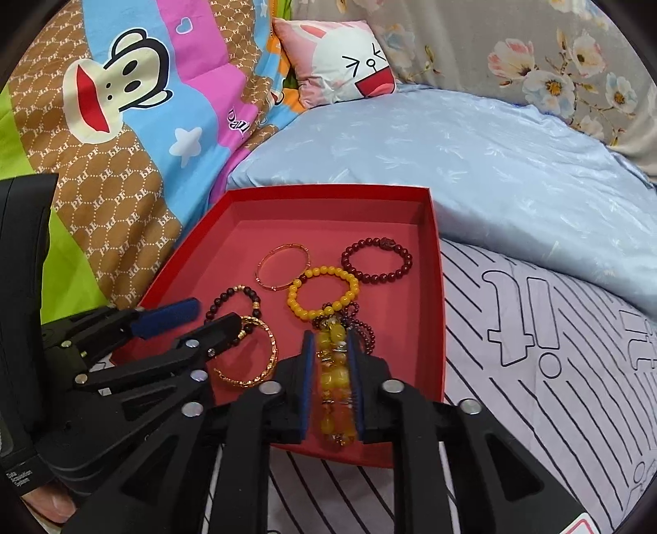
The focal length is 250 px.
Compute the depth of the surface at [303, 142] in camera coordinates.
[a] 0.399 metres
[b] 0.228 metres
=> [a] 0.399 metres
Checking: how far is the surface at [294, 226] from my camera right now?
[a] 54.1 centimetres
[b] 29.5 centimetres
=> [b] 29.5 centimetres
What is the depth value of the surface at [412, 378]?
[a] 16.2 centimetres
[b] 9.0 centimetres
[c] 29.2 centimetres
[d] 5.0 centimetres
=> [a] 16.2 centimetres
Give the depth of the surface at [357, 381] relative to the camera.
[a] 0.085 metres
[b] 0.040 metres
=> [a] 0.085 metres
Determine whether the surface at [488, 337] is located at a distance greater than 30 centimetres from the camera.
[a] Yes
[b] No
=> [b] No
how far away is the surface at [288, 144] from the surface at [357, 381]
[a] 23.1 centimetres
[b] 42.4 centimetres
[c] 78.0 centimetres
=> [b] 42.4 centimetres
